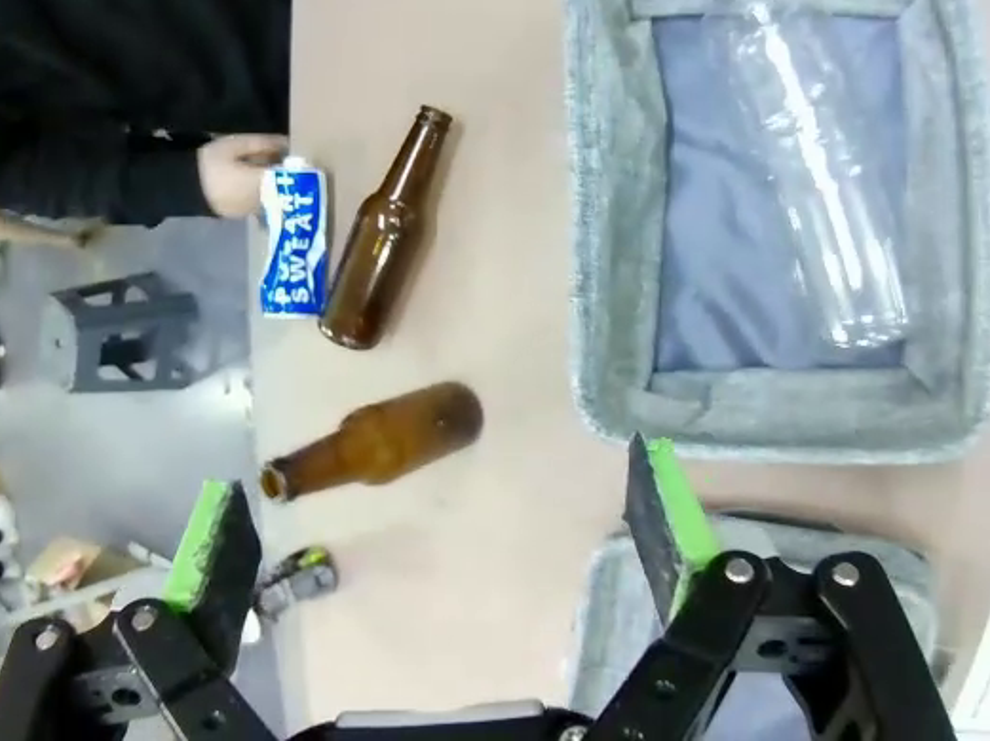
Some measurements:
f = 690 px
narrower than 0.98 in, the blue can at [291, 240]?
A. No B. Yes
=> A. No
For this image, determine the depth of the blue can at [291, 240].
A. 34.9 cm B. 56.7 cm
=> B. 56.7 cm
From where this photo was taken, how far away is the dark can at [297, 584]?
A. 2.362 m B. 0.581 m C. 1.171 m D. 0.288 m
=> B. 0.581 m
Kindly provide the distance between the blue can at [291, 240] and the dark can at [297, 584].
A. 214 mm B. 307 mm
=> B. 307 mm
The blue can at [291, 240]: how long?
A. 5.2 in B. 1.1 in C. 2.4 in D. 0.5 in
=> A. 5.2 in
